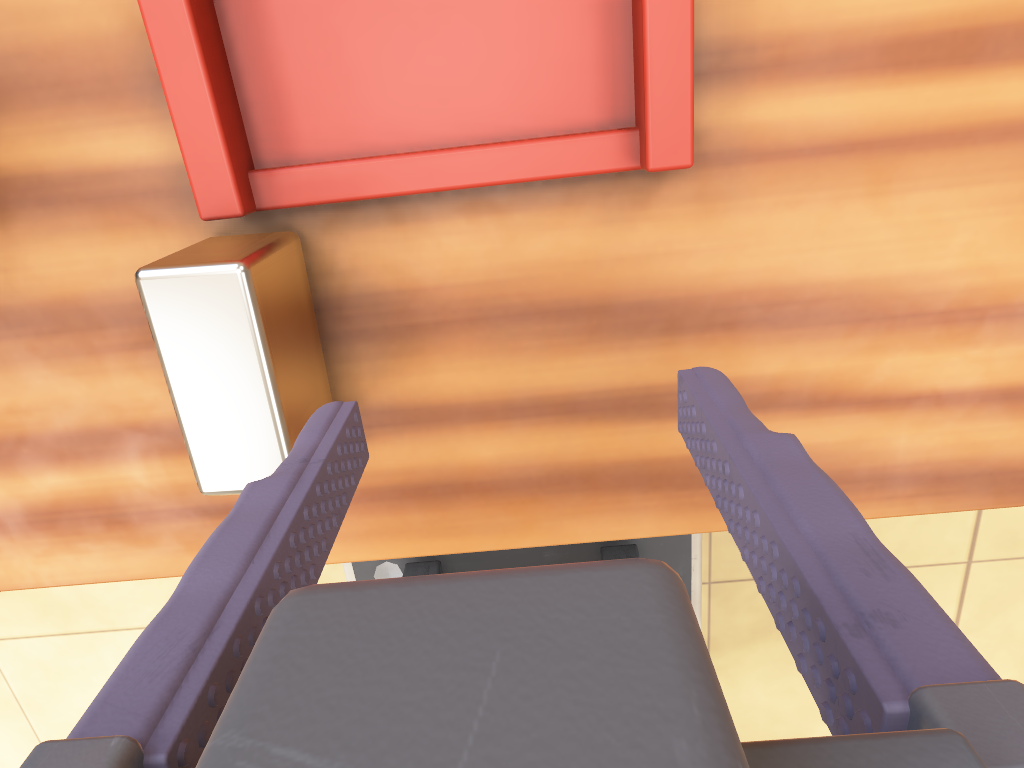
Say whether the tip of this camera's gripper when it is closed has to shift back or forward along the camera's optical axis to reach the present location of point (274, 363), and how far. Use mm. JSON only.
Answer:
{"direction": "forward", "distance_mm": 65}

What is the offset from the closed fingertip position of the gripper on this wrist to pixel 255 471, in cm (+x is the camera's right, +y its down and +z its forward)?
(-9.8, 2.5, 7.8)

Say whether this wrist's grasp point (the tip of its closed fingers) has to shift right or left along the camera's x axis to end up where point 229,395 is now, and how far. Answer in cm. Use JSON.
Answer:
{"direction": "left", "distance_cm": 10.3}

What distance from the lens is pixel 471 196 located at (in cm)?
26.4

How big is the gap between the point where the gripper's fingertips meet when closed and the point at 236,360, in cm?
11.6

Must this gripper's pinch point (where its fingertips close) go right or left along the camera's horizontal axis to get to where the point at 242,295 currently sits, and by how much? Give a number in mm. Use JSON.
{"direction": "left", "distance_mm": 92}

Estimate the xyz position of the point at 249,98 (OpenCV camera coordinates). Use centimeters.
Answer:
(-9.7, -10.6, 24.2)

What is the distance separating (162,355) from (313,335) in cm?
6.3

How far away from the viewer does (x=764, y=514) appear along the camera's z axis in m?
0.106

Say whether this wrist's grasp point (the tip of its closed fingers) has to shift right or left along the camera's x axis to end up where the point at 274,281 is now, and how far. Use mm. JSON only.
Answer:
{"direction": "left", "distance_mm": 88}

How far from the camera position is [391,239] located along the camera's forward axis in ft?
0.890

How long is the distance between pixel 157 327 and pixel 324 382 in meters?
0.077

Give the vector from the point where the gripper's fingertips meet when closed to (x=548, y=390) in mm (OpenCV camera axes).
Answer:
(15, -5, 129)

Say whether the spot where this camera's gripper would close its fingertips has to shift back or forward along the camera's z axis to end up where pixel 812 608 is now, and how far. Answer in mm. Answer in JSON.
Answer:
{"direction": "back", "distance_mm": 79}

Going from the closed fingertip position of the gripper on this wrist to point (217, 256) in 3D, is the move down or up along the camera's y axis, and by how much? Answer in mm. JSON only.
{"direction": "up", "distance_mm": 52}

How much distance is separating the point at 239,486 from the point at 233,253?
0.087m

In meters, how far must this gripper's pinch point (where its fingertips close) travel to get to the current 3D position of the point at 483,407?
0.134

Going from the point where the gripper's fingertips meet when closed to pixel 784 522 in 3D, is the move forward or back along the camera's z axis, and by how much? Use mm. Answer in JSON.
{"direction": "back", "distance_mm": 66}

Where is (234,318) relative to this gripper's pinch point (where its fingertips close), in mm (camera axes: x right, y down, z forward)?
(-96, -30, 54)

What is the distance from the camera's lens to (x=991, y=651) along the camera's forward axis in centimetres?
136.0
